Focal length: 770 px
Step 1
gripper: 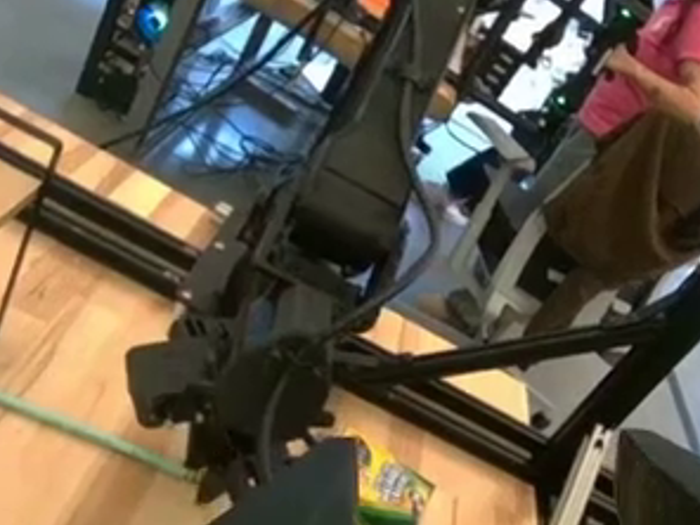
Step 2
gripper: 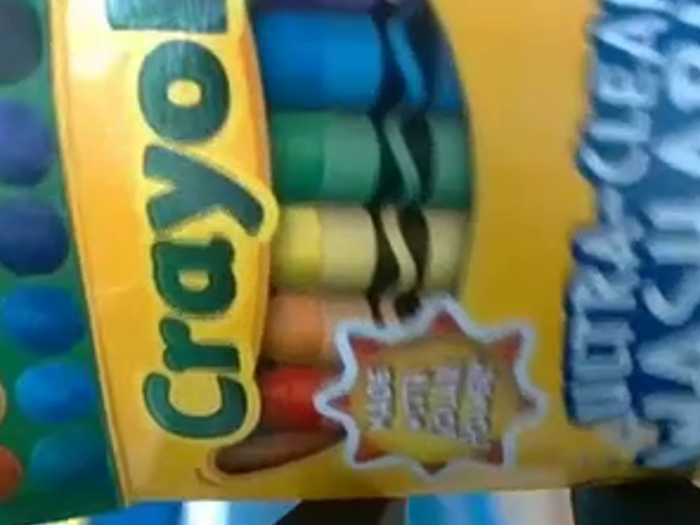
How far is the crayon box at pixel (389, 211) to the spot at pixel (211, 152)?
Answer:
0.02 m.
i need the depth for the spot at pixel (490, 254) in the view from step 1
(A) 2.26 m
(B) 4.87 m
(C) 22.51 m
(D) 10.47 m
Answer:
(A)
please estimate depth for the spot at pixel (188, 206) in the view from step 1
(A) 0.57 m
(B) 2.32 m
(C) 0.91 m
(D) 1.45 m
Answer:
(C)
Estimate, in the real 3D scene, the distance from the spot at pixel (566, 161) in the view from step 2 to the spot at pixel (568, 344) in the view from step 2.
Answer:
0.02 m.
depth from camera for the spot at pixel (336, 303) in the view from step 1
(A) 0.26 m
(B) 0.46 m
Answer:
(B)
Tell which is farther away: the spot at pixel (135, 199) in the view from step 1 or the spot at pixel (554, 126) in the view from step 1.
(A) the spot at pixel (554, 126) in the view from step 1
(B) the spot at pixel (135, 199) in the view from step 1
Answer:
(A)
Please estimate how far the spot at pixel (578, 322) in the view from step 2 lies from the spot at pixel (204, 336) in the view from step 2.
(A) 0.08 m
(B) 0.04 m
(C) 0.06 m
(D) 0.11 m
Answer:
(B)
